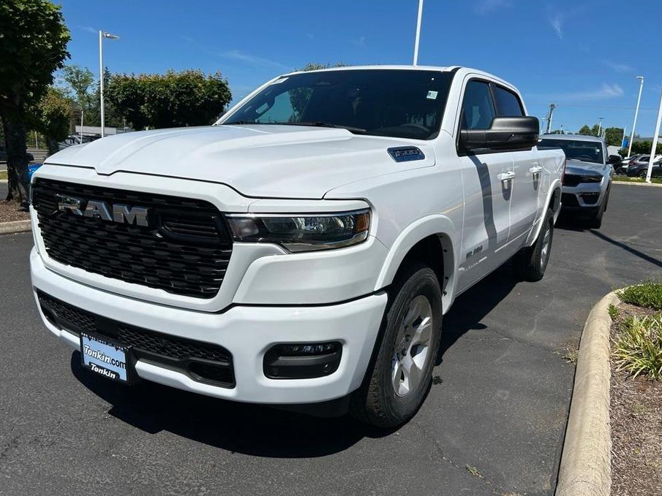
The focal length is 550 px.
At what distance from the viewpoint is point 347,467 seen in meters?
2.66

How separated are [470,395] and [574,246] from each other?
21.3ft

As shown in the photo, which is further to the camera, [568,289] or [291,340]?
[568,289]

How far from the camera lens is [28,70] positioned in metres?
8.84

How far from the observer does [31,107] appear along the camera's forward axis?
9.92m

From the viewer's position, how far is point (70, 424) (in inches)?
115

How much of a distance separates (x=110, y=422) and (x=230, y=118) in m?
2.35

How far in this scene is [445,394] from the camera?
347 centimetres

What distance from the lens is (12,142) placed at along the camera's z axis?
9842 millimetres

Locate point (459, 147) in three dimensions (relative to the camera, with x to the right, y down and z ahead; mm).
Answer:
(791, -620, 3378)

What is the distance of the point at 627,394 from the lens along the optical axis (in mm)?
3335

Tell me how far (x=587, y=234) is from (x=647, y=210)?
643cm

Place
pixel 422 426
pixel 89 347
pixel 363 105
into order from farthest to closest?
1. pixel 363 105
2. pixel 422 426
3. pixel 89 347

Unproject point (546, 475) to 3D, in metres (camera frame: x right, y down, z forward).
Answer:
(1.06, 1.12, 2.69)

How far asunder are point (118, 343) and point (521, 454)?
2102 mm

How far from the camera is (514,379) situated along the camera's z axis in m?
3.76

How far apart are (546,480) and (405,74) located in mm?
2721

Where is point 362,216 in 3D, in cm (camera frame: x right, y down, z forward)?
(13, -13, 229)

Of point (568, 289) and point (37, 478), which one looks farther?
point (568, 289)

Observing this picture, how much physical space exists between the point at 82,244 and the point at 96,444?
1.02 m

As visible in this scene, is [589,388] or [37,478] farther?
[589,388]

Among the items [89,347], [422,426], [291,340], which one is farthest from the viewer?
[422,426]

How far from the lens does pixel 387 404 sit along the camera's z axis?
2698 mm
